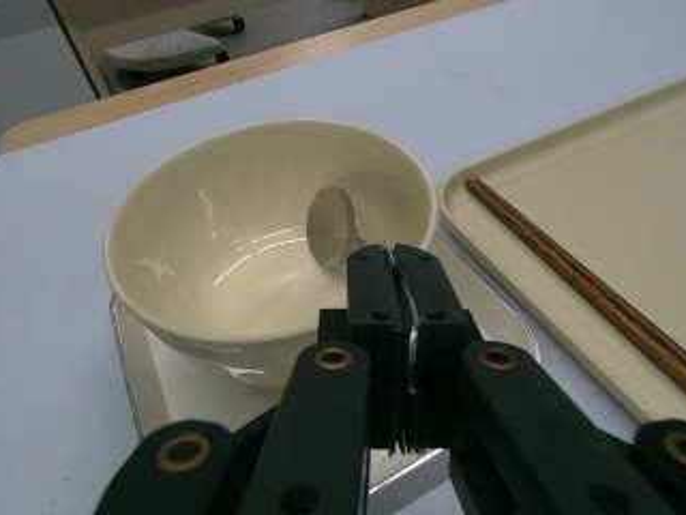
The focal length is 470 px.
From the camera, how far is the point at x=354, y=370? Reply in plain English. Answer: The distance from the camera to the point at x=354, y=370 is 69 millimetres.
Determine whether the point at x=151, y=428 is positioned at a distance of less than 100 millimetres from the camera. (Y/N) Answer: N.
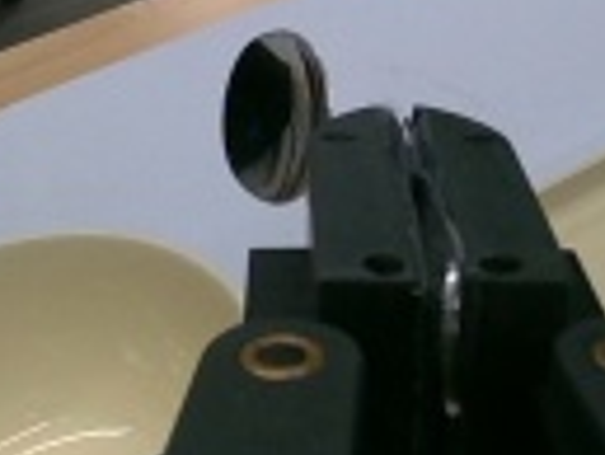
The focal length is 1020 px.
From the camera, how far is the point at x=593, y=39? Reply in plain English. Answer: The distance from the camera to the point at x=593, y=39 is 442 millimetres.
Determine whether the point at x=494, y=274 is positioned at a distance of less than 30 millimetres from the camera. (Y/N) Answer: N.
